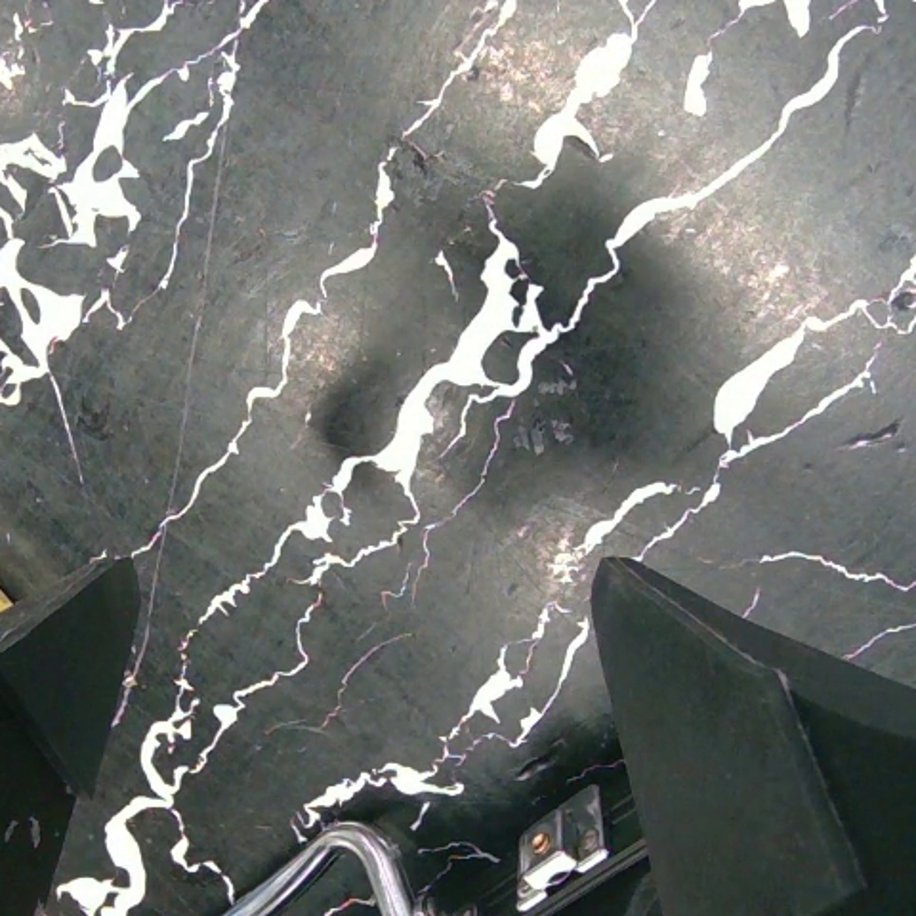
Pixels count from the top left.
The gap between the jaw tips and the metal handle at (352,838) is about 0.119 meters.
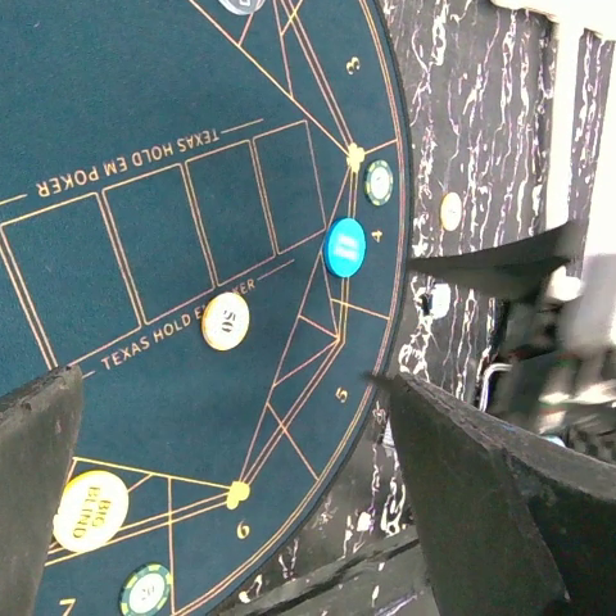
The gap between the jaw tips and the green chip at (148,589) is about 0.301 meters.
